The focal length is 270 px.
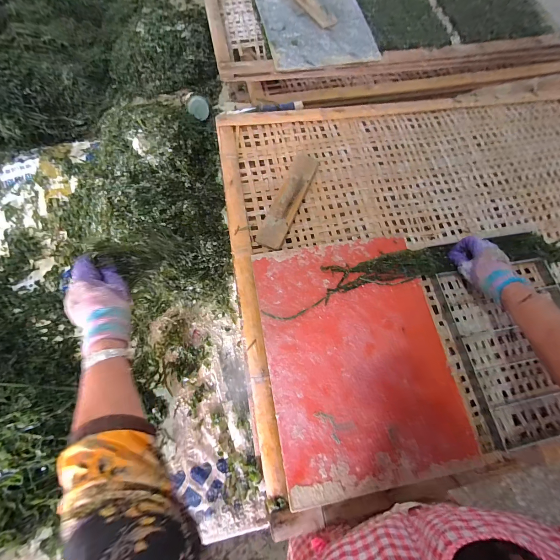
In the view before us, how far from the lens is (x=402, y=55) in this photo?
0.717 m

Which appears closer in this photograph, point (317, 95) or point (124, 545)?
point (124, 545)

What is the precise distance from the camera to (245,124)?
0.634m

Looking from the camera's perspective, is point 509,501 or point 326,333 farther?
point 509,501

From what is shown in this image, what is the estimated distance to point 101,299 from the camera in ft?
1.234

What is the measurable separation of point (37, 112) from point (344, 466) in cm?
108.0

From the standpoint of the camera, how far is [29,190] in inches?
25.39

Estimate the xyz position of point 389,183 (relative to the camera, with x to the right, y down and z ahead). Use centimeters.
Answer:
(24.8, -22.0, 61.2)

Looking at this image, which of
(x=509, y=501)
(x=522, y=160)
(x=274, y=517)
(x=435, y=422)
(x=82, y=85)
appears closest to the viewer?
(x=274, y=517)

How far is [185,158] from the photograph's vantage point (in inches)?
24.21

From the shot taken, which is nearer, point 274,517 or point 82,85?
point 274,517

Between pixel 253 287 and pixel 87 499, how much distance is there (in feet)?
1.097

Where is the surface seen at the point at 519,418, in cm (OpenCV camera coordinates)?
(42.0, 24.4, 47.3)

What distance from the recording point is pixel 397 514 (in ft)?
1.006

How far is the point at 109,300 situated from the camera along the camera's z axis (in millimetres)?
380

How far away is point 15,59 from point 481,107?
1.236 meters

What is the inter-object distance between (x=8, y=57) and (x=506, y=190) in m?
1.292

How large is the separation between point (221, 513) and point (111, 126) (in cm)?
76.6

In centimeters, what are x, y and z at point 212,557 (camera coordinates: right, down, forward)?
(-25.7, 106.5, 103.2)

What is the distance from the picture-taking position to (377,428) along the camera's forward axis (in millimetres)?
427

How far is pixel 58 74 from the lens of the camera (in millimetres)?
734

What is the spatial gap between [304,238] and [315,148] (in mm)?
233

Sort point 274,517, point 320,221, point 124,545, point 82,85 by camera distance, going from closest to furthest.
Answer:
point 124,545, point 274,517, point 320,221, point 82,85
